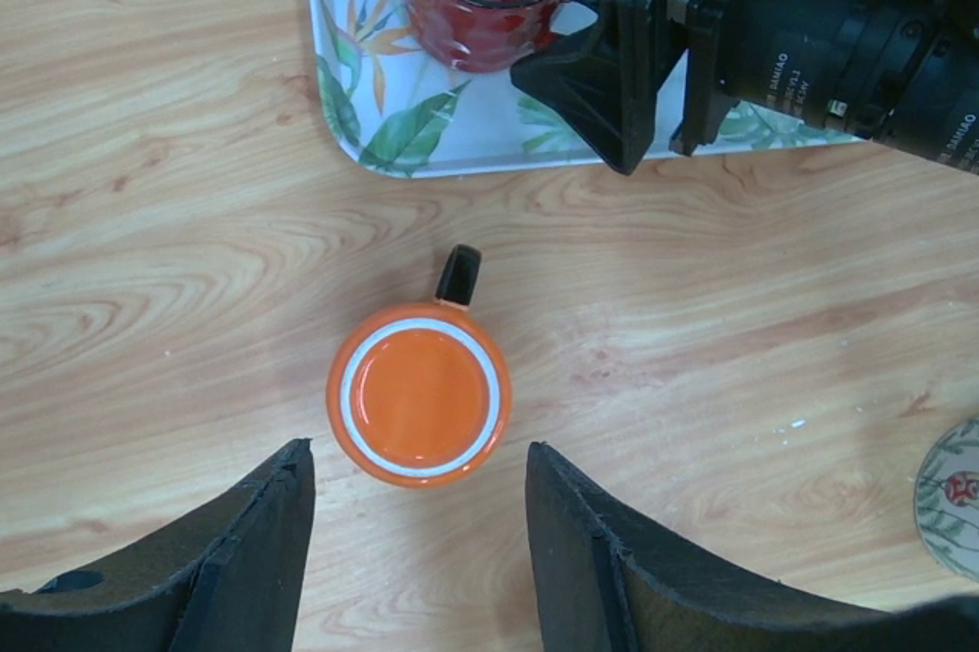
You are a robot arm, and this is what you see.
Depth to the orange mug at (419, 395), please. The distance from the camera to the orange mug at (419, 395) is 29.3 cm.
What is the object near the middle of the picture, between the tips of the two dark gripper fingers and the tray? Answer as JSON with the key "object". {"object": "upside-down orange mug"}
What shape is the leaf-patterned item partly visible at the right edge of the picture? Round, like a disc
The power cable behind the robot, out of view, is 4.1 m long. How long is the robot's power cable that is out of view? The power cable is 4.1 m long.
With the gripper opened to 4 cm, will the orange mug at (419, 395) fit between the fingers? Nope.
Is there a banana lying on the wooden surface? No, there is no banana on the wooden surface.
